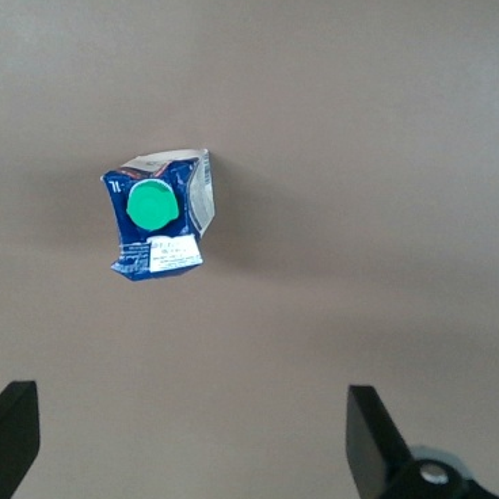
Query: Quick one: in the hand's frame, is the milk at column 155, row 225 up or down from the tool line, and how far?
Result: up: 0.025 m
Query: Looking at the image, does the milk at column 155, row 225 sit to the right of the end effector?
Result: no
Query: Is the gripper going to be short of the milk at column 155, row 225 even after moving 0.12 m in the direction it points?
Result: yes
